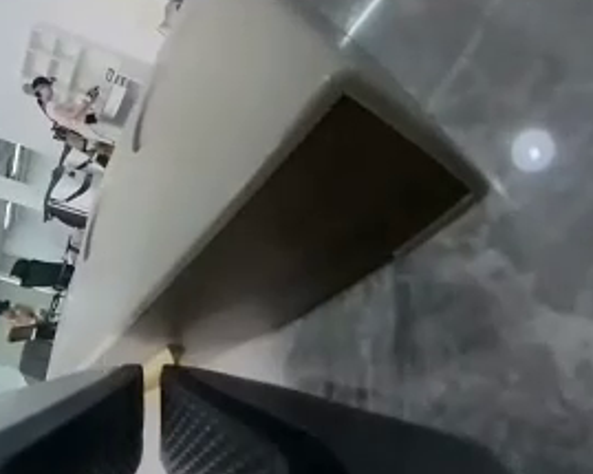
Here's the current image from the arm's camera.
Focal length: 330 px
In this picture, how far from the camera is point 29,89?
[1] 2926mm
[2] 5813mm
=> [1] 2926mm
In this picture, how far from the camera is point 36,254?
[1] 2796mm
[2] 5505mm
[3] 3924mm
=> [2] 5505mm
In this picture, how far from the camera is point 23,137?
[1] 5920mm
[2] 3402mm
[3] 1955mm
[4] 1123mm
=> [2] 3402mm
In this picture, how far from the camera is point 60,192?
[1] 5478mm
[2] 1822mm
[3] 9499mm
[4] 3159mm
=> [4] 3159mm
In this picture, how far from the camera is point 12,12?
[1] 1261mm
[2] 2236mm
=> [2] 2236mm
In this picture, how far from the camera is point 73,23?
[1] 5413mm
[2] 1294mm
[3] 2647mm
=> [3] 2647mm
